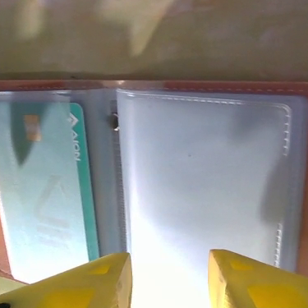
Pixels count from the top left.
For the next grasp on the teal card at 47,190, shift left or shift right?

left

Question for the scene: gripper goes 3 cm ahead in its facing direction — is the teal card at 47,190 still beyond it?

yep

